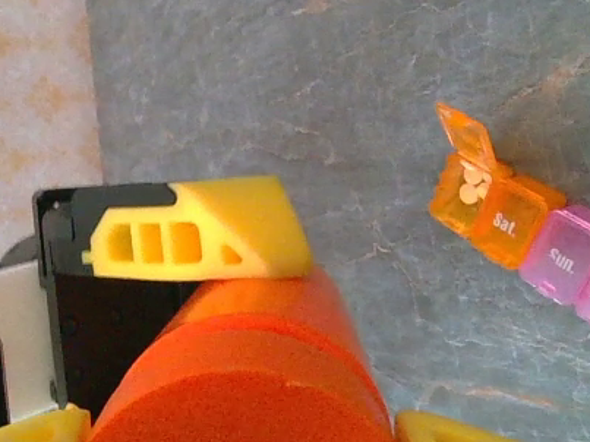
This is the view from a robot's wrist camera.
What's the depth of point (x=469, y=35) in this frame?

Approximately 11.8 inches.

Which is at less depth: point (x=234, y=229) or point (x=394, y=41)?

Point (x=234, y=229).

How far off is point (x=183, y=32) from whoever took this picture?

Approximately 19.6 inches.

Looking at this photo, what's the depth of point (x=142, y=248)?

Approximately 6.0 inches.

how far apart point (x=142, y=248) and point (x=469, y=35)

Approximately 8.7 inches.

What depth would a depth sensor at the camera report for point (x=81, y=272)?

Approximately 6.4 inches.

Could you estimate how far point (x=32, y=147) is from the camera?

Approximately 28.1 inches.

